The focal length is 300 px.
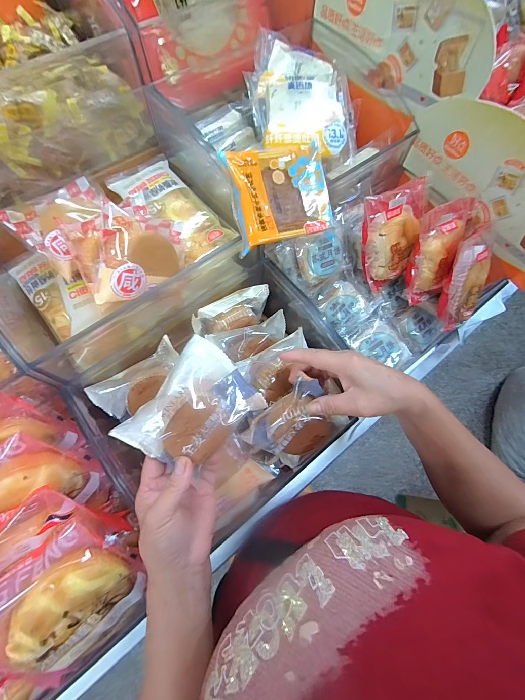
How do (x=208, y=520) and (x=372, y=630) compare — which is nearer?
(x=372, y=630)

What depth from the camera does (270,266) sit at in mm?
417

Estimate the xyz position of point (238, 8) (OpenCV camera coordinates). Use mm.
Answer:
(-36, -516, 456)

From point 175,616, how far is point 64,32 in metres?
0.739

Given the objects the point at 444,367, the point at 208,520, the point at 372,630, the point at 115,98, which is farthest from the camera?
the point at 444,367

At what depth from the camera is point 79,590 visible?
0.263 m

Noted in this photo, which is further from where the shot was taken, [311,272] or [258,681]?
[311,272]

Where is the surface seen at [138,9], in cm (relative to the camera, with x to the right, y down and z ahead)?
(-16.2, -44.5, 39.4)

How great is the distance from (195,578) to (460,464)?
28.8cm

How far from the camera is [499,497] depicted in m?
0.313

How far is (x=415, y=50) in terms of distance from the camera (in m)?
0.394

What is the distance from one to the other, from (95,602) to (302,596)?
0.636 feet

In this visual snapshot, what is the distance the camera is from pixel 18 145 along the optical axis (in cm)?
36.6

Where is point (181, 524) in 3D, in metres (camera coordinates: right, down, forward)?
(-0.074, 0.160, 0.277)

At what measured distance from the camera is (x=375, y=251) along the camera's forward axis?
0.406 m

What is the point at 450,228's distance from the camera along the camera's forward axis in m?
0.384

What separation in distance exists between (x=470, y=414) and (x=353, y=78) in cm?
131.1

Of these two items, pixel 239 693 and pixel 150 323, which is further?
pixel 150 323

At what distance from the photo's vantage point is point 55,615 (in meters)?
0.254

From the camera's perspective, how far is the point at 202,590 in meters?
0.280

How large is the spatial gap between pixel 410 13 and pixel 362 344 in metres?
0.415

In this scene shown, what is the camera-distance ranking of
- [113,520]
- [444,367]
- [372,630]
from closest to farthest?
[372,630] → [113,520] → [444,367]

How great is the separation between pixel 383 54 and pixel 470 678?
25.44 inches
